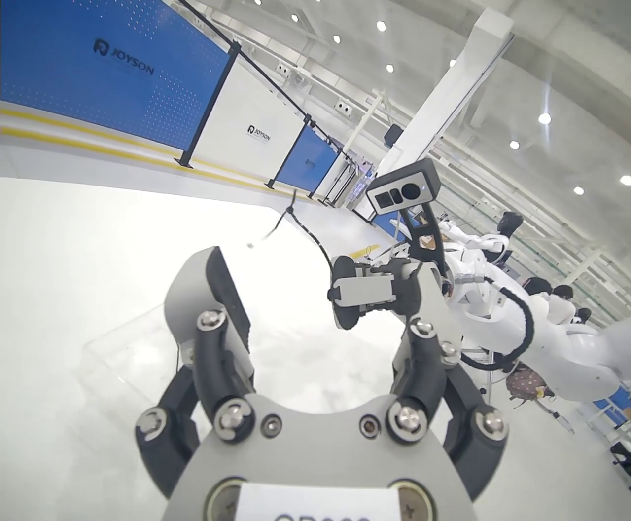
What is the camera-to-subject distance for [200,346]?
72mm

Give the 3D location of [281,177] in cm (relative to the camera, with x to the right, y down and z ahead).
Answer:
(-57.7, -124.4, 353.7)

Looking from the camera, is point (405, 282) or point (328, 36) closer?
point (405, 282)

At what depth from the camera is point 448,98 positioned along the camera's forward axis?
3501 millimetres

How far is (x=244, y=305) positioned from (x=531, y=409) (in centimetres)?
347.2

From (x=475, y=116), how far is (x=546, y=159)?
4.849ft

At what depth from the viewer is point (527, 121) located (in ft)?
12.17

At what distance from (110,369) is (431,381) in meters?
0.25

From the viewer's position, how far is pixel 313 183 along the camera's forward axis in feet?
14.01

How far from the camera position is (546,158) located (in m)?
3.87

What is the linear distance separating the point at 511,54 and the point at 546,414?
4980 millimetres

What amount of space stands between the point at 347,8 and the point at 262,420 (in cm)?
620.4

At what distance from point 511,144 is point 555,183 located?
106.4 cm

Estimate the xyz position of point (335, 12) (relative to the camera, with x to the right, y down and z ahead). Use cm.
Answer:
(28.3, -466.7, 413.7)

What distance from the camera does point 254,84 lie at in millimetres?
2239

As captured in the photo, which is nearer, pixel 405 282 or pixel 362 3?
pixel 405 282

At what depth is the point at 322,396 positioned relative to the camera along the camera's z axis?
0.31m

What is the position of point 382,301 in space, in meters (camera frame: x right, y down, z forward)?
(0.046, 0.030, 0.175)

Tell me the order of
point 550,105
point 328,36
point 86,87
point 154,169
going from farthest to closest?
point 328,36, point 550,105, point 154,169, point 86,87

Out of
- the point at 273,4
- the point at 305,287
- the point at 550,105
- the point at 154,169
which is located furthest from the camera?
the point at 273,4

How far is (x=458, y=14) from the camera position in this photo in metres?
3.25

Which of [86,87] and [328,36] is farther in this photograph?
[328,36]

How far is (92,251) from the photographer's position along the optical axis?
0.27 meters
